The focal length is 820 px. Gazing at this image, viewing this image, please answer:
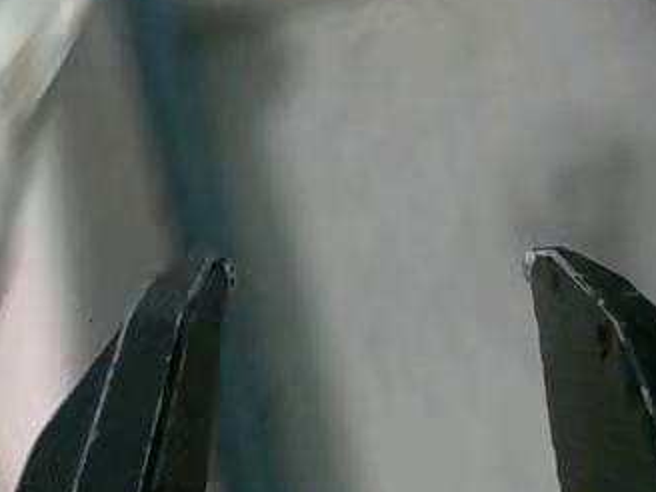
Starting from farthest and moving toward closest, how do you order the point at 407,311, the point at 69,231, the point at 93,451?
the point at 407,311 > the point at 69,231 > the point at 93,451

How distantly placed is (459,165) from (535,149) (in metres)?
0.078

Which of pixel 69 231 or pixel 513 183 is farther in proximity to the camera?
pixel 513 183

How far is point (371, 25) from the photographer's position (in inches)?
34.67

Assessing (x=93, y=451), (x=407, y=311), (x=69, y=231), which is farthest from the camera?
(x=407, y=311)

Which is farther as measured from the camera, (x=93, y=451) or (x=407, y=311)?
(x=407, y=311)

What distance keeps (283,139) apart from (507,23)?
27.1 centimetres

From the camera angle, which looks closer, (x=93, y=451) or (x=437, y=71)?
(x=93, y=451)

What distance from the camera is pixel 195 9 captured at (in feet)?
2.823

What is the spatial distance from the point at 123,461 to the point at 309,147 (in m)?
0.778

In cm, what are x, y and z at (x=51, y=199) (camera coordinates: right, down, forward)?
(-14.3, -2.4, 42.1)

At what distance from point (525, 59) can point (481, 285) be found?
24.8 centimetres

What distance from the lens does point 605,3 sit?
2.835 feet

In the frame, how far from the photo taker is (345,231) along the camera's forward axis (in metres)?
0.813

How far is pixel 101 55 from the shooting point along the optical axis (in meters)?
0.495

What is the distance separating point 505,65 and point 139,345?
32.20 inches

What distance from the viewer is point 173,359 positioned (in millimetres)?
83

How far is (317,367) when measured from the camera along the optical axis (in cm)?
78.3

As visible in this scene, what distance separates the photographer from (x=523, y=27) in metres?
0.864

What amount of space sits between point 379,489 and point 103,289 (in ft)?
1.333

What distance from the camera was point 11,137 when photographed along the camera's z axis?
0.410m

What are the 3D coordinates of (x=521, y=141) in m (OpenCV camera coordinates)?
(0.194, -0.106, 0.824)

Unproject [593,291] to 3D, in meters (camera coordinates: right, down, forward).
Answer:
(0.030, 0.005, 0.093)
